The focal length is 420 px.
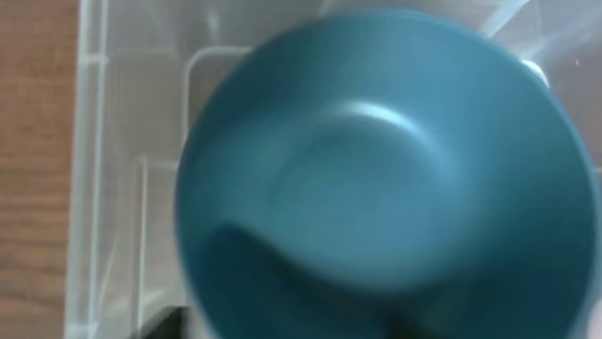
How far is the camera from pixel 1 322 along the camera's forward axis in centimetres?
22.5

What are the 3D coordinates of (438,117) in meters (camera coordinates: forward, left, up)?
(0.205, -0.065, 0.025)

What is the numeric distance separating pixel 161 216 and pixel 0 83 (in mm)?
123

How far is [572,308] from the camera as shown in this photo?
6.93 inches

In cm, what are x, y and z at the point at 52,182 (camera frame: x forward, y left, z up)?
(23.8, 14.6, -0.8)

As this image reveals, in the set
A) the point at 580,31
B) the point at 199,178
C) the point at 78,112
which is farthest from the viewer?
the point at 580,31

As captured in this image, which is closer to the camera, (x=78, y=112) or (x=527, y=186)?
(x=527, y=186)

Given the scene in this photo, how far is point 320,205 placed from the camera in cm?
22.1

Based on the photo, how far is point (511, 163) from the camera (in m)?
0.197

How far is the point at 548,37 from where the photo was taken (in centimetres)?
30.4

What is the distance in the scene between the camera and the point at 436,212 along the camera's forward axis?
8.96 inches

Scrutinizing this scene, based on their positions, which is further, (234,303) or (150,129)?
(150,129)

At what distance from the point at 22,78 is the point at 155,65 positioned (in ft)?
0.256

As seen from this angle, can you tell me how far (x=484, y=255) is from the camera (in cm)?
21.5

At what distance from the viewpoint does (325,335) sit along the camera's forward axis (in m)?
0.204

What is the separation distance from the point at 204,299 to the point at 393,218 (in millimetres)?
112

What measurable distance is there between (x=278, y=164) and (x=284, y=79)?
42mm

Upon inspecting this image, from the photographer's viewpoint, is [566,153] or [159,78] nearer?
[566,153]

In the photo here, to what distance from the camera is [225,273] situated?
18.3 cm

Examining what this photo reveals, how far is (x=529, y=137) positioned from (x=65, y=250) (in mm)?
248

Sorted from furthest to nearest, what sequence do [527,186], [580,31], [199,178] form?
[580,31], [527,186], [199,178]

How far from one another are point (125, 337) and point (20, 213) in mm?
94

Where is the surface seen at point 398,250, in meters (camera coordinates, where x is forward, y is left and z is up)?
(0.229, -0.052, -0.043)
